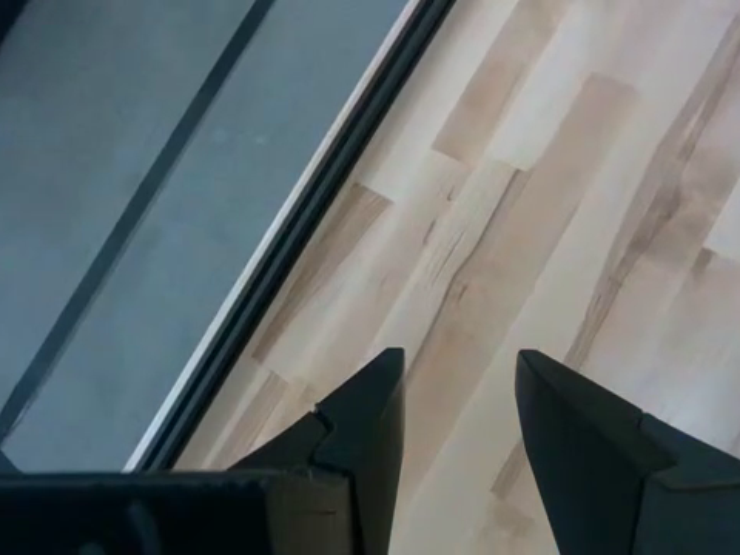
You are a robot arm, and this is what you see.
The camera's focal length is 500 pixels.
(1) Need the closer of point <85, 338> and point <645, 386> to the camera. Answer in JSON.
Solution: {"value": "point <645, 386>"}
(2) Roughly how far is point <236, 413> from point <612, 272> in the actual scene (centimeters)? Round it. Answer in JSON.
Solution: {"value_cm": 32}
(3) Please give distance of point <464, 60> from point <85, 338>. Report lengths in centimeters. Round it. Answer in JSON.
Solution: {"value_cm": 166}
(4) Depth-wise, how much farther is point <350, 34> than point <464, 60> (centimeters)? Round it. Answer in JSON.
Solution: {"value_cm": 123}
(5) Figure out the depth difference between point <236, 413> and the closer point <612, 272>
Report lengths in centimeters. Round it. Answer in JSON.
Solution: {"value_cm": 8}
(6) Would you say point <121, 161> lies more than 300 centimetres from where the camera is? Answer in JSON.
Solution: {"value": false}
